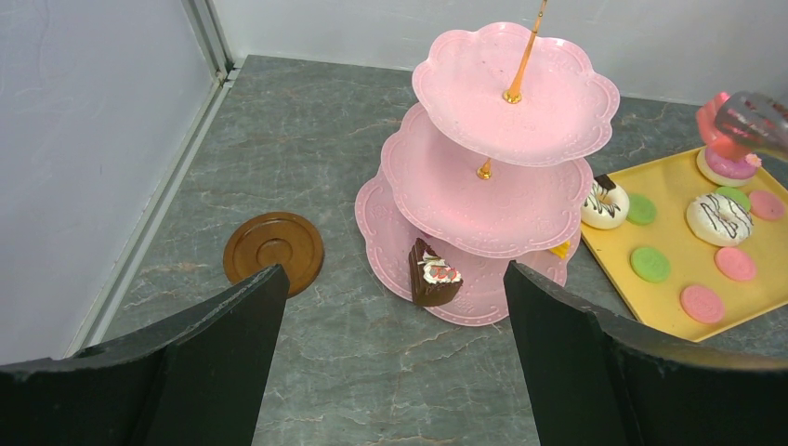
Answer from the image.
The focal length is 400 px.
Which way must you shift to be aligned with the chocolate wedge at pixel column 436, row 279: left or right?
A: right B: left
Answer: A
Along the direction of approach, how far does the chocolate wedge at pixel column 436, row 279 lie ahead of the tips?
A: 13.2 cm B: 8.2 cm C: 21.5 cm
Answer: A
